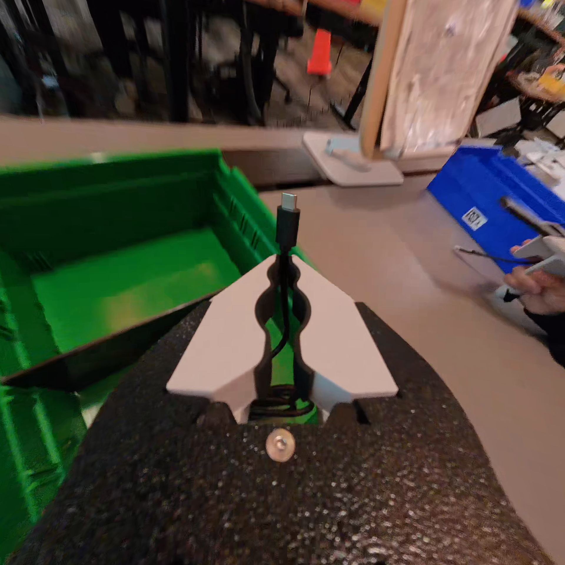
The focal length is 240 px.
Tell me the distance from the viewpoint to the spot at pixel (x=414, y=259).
Close to 42.7 centimeters.
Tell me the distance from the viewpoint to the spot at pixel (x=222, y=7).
Close to 114.8 centimeters.
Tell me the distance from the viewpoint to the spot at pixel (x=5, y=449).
Close to 11.5 centimeters.
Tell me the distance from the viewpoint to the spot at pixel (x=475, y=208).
Close to 51.0 centimeters.
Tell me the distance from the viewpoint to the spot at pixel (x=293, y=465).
Close to 4.7 centimeters.
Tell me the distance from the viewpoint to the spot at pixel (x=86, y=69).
Close to 153.6 centimeters.
